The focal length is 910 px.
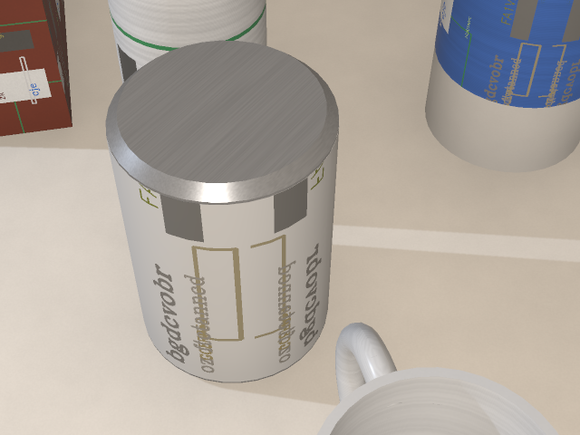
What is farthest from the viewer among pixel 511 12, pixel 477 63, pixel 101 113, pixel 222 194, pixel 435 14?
pixel 435 14

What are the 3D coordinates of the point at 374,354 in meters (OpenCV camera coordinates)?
(0.025, 0.040, 0.268)

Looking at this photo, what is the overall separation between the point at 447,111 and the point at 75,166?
6.80 inches

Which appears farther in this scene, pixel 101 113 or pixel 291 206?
pixel 101 113

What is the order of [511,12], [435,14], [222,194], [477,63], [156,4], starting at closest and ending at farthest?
[222,194] < [156,4] < [511,12] < [477,63] < [435,14]

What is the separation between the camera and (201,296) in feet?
0.995

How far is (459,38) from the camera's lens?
0.386 m

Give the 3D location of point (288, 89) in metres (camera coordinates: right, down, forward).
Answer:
(0.000, -0.041, 0.293)

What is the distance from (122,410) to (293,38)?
230 millimetres

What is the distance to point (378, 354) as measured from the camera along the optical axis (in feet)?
0.880

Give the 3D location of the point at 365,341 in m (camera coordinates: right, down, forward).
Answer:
(0.023, 0.037, 0.273)

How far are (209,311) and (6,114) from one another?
6.91 inches

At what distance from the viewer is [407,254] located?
0.390 meters

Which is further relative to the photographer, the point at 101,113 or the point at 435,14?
the point at 435,14

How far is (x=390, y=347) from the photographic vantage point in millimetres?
359

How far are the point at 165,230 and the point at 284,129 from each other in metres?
0.048

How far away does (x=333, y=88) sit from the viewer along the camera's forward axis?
459mm

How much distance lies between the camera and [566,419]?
1.113 ft

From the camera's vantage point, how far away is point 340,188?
1.360ft

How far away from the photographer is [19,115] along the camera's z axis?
0.427 m

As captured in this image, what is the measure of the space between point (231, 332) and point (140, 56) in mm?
109

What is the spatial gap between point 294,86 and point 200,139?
38 millimetres
